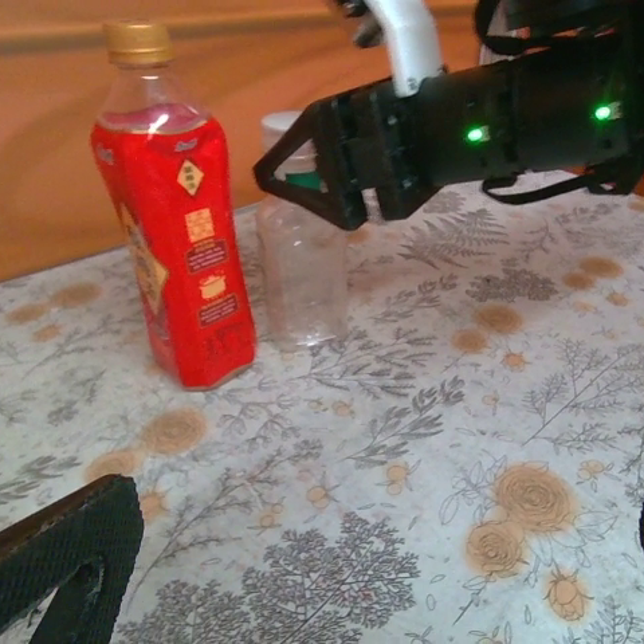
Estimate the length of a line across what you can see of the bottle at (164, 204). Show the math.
Actual size: about 6.4 cm
Endpoints: (118, 218), (228, 185)
Size in the image = sqrt((228 - 118)^2 + (218 - 185)^2) = 115 px
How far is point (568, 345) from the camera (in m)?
0.41
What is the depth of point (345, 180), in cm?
26.6
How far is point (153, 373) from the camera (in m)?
0.37
